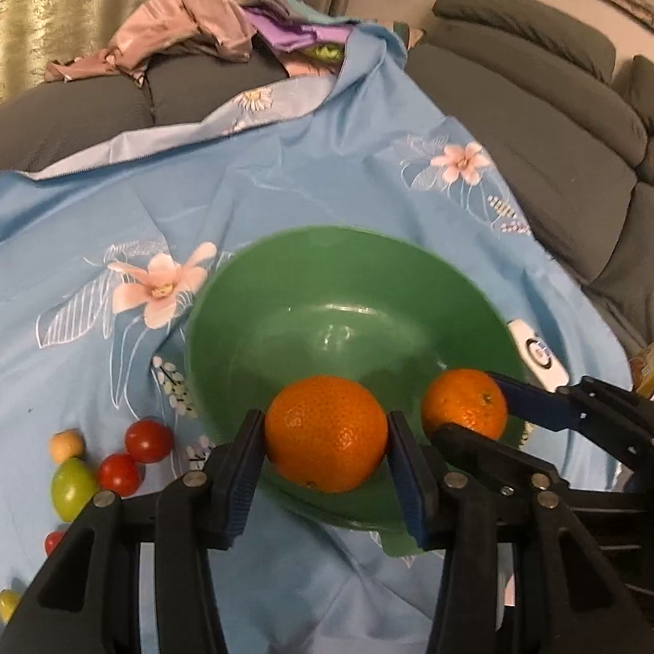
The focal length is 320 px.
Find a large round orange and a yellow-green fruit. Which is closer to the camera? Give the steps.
Large round orange: at (327, 431), depth ≈ 9.4 cm
Yellow-green fruit: at (73, 483), depth ≈ 13.1 cm
Comparison: 9.4 < 13.1
Closer to the camera: large round orange
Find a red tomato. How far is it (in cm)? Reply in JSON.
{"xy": [148, 440], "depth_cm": 16.3}
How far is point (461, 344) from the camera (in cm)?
23.9
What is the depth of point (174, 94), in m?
0.362
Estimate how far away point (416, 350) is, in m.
0.264
